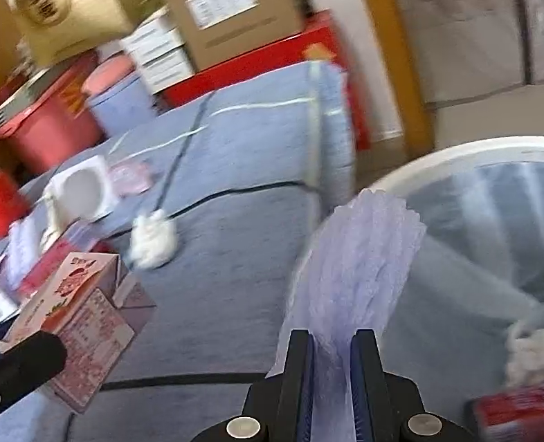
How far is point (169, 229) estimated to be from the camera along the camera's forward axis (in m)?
0.304

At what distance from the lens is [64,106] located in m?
0.948

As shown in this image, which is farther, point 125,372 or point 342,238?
point 125,372

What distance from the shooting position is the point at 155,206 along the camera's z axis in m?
0.397

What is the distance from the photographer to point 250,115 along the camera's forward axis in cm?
45.1

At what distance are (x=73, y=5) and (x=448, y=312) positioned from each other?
910 millimetres

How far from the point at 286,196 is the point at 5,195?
49.0 cm

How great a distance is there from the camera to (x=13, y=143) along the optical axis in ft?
3.096

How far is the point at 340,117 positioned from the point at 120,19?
0.642 m

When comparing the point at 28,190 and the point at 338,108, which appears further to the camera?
the point at 28,190

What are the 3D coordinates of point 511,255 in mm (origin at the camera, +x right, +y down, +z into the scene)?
(185, 26, 294)

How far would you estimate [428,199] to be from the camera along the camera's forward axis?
11.07 inches

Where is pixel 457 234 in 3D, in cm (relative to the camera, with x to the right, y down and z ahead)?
(13.6, 0.9, 29.2)

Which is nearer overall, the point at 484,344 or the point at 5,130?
the point at 484,344

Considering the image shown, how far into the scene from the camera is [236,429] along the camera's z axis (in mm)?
73

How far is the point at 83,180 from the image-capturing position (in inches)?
16.55

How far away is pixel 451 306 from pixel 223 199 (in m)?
0.198

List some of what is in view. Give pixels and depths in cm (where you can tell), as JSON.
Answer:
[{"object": "lilac foam fruit net", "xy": [351, 272]}, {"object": "red can", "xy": [531, 410], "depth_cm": 21.6}]
